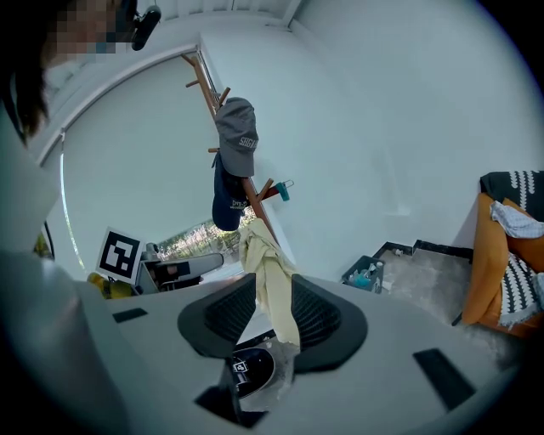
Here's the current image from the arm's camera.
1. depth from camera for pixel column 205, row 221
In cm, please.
66 centimetres.
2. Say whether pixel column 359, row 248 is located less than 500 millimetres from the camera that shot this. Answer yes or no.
No.
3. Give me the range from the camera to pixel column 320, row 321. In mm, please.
64 millimetres.
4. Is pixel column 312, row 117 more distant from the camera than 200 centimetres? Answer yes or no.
No.
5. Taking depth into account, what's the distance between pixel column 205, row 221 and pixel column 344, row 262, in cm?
95 centimetres.
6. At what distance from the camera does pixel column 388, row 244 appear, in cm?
96 centimetres.
